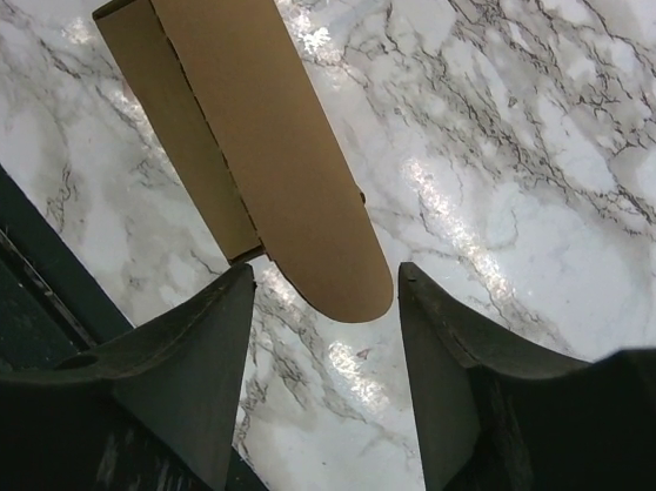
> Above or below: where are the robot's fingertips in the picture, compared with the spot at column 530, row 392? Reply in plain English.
In the picture, the robot's fingertips are above the spot at column 530, row 392.
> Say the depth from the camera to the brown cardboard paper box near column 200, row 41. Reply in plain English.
The camera is 135 millimeters from the brown cardboard paper box.
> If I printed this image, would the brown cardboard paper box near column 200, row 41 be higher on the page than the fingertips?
Yes.
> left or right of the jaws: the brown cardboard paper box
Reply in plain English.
From what I can see, left.
